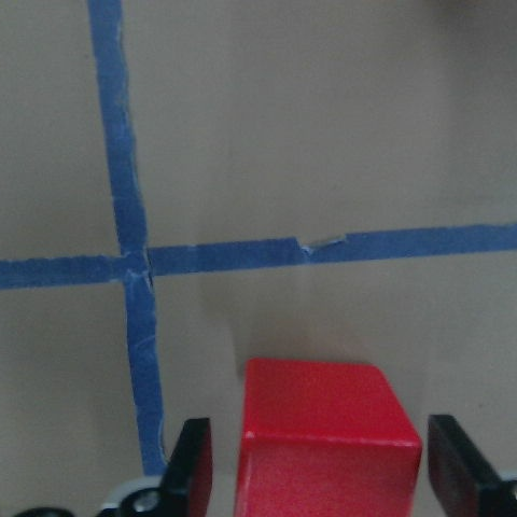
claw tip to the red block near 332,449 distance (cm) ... 2.6
